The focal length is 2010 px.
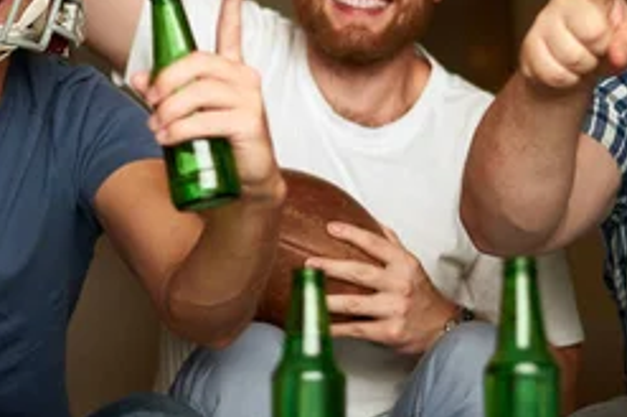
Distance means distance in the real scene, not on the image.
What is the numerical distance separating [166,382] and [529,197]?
600 millimetres

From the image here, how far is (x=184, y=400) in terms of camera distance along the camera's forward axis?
2190 mm

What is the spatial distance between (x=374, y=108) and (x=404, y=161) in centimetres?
12

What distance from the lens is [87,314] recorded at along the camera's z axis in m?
2.80

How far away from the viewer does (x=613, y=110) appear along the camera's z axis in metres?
2.49

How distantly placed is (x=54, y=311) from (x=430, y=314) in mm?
471

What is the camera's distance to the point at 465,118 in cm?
280

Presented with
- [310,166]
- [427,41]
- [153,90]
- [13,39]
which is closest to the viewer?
[153,90]

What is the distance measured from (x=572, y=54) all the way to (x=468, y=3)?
18.4ft

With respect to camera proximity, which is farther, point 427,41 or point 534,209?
point 427,41

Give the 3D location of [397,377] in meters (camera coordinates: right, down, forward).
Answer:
(0.11, 0.21, 2.56)

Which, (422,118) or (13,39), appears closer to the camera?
(13,39)

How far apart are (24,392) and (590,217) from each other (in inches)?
28.0

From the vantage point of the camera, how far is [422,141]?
9.07 feet

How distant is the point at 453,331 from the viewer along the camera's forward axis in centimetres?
218

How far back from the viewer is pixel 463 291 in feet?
8.88

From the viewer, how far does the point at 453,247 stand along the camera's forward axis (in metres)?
2.69

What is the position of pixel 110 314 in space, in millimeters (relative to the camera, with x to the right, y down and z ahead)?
(-283, 147, 2805)

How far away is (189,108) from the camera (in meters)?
1.71

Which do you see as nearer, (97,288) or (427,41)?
(97,288)

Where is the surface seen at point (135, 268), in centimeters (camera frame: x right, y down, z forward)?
(-20, 7, 224)

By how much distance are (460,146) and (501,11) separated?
4766 mm

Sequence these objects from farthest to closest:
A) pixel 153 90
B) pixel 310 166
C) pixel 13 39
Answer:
1. pixel 310 166
2. pixel 13 39
3. pixel 153 90
